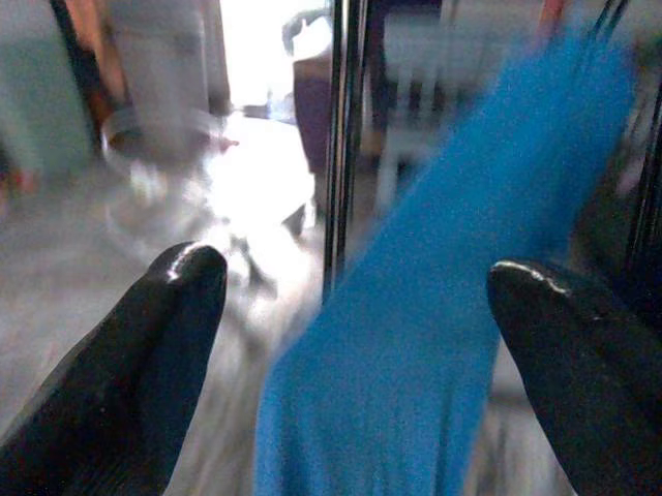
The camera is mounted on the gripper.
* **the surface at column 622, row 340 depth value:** 6.4cm.
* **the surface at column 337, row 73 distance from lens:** 77.0cm.
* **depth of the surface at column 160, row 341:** 6.6cm.
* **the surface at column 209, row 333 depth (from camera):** 9.4cm.
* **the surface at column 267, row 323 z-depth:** 107.2cm.
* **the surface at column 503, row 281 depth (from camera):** 9.6cm.
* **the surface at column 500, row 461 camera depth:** 82.5cm.
